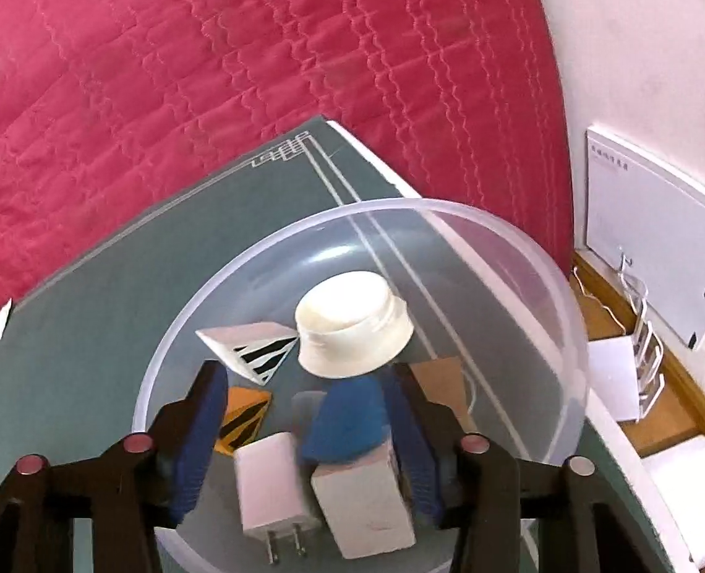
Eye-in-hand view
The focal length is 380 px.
[request] which of the surface at (159, 140) and the blue block at (346, 420) does the camera see from farther away
[reply] the surface at (159, 140)
[request] which of the surface at (360, 192) and the surface at (322, 359) does the camera see from farther away
[reply] the surface at (360, 192)
[request] which of the surface at (305, 471) and the surface at (418, 122) does the camera see from farther away
[reply] the surface at (418, 122)
[request] which of the surface at (587, 99) and the surface at (578, 351) does the camera see from farther away
[reply] the surface at (587, 99)
[request] I need the actual distance from the surface at (418, 122) to the surface at (587, 99), not the on-screen one.
[reply] approx. 15 inches
